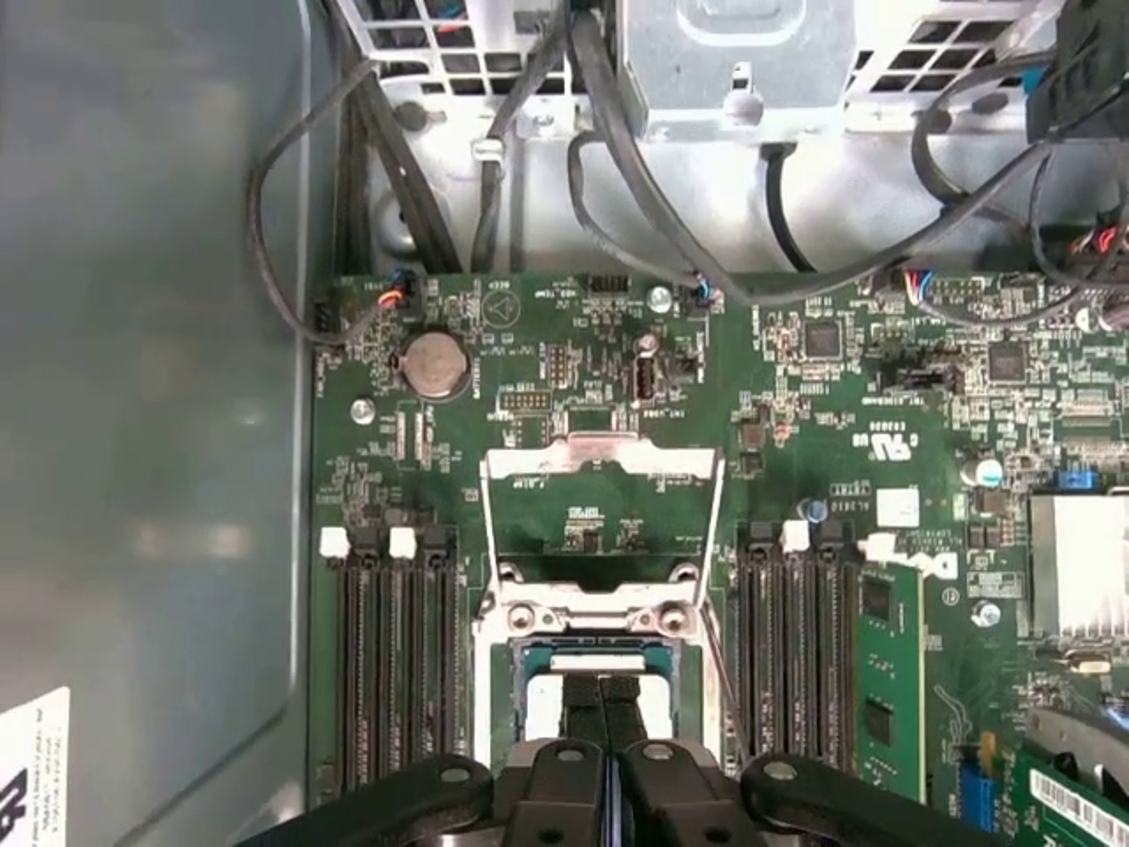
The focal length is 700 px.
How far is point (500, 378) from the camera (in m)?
0.223
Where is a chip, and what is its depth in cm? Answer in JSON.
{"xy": [821, 334], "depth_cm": 22.1}
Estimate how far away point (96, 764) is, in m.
0.127
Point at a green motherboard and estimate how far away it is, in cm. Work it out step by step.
Pixel: (872, 475)
Edge pixels: (315, 548), (1077, 560)
Size in pixels = √((1077 − 315)² + (560 − 548)²) = 762 px
Real size ≈ 22.4 cm
Distance = focal length × real size ÷ size in pixels = 700 × 22.4 ÷ 762 = 20.6 cm
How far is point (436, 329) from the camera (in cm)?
22.1
